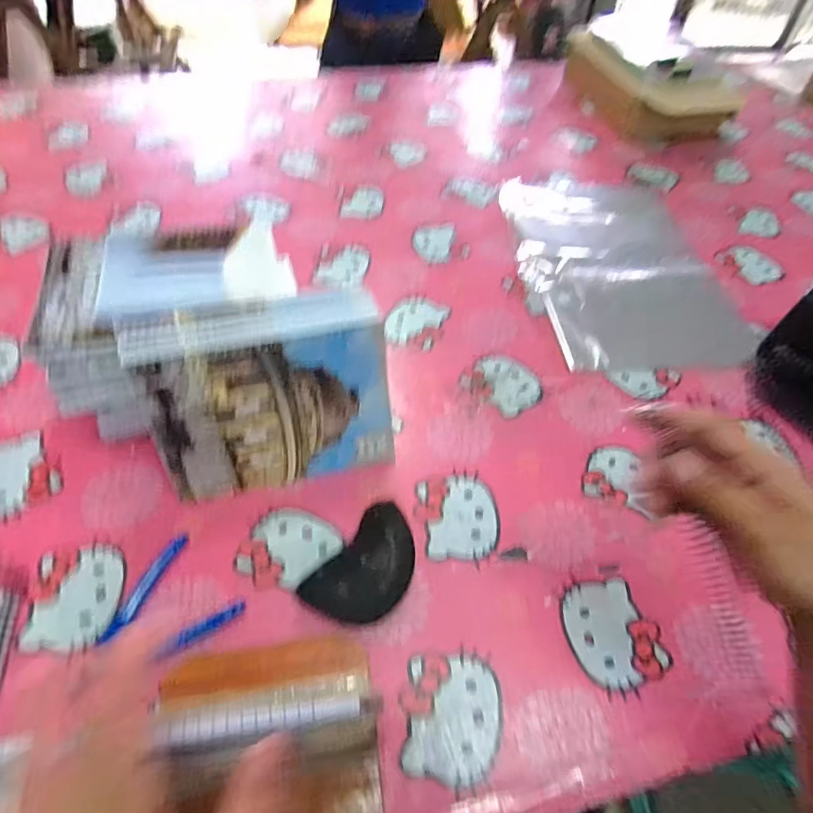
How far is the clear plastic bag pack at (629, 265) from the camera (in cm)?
67.6
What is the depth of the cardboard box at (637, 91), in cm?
96.5
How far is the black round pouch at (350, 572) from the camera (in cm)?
40.2
